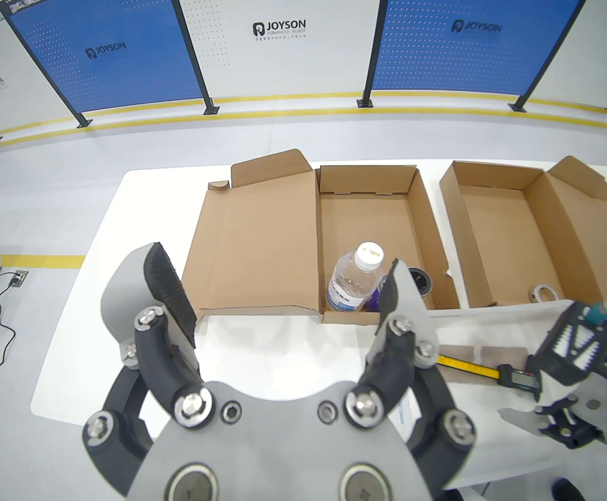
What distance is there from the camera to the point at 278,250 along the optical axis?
42.2 centimetres

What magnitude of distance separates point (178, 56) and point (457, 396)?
2.729m

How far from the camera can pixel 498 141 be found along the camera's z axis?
5.742ft

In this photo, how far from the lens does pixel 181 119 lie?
2.192 metres

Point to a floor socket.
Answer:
[19, 274]

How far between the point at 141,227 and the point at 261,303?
36.8 centimetres

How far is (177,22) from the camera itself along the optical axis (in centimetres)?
162.8

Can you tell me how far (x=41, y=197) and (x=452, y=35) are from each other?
11.848 ft

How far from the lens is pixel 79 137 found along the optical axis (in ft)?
7.189

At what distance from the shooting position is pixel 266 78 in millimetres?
2006

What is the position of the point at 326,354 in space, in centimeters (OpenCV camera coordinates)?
(6.6, 17.2, 38.1)

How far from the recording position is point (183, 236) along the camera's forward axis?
0.510 m

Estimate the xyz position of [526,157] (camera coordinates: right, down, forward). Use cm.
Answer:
(190.6, -76.3, 165.9)

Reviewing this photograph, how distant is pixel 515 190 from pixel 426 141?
1600mm

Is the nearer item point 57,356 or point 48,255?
point 57,356

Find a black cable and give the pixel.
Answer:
(14,333)

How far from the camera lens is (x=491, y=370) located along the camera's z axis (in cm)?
33.9

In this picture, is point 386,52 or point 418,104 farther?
point 418,104

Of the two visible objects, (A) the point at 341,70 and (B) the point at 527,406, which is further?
(A) the point at 341,70
